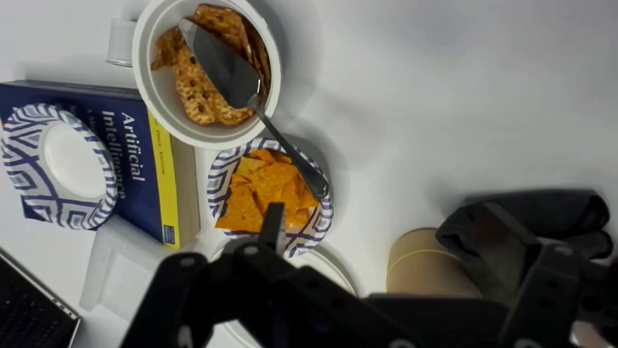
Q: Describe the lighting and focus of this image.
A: Dim, uneven light; slightly soft focus
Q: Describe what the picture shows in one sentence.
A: A black gripper is above a white table holding bowls of snack chips, a spoon-like utensil, a blue and yellow book, a tan cup-like object, a dark cloth-like item and part of a laptop.
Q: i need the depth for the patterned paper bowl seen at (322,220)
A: 39.3 centimetres
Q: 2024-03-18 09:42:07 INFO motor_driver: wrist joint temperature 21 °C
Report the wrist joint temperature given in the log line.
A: The wrist joint temperature is 21 °C.
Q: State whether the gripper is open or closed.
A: The gripper appears to be open, with its two fingers apart.
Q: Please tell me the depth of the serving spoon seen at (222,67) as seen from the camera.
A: 34.9 centimetres
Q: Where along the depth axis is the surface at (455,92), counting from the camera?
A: 34.6 centimetres
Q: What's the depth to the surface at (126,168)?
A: 42.3 centimetres
